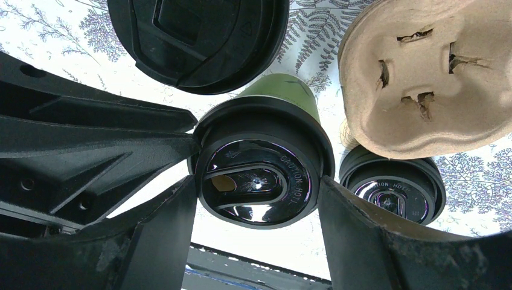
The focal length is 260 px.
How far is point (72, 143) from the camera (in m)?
0.11
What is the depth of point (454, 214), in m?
0.28
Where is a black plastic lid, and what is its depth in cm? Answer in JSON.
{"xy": [201, 45], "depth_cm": 11.7}
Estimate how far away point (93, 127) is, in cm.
11.9
